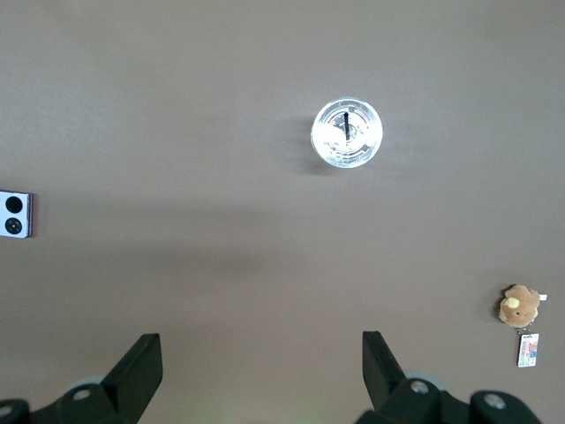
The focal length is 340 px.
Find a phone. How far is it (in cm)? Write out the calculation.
Pixel: (16, 215)
Endpoints: (16, 192), (16, 238)
Size in pixels = 238 - 192 = 46 px
Actual size: about 8.7 cm
Depth = focal length * actual size / size in pixels = 340 * 8.7 / 46 = 64.3 cm
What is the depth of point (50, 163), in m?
0.632
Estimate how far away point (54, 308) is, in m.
0.674
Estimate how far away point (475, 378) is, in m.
0.678
